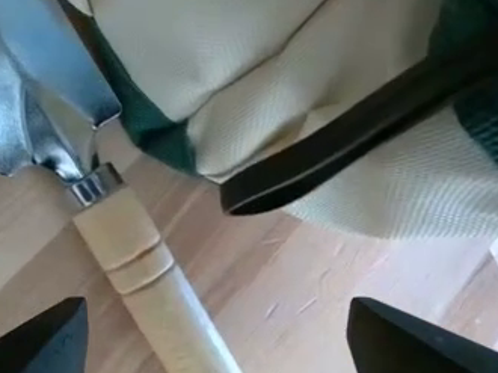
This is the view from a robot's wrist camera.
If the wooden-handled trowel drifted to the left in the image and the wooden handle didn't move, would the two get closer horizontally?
No.
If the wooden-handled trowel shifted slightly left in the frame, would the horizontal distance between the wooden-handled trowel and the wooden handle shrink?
No.
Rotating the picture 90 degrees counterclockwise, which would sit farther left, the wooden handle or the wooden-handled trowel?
The wooden-handled trowel.
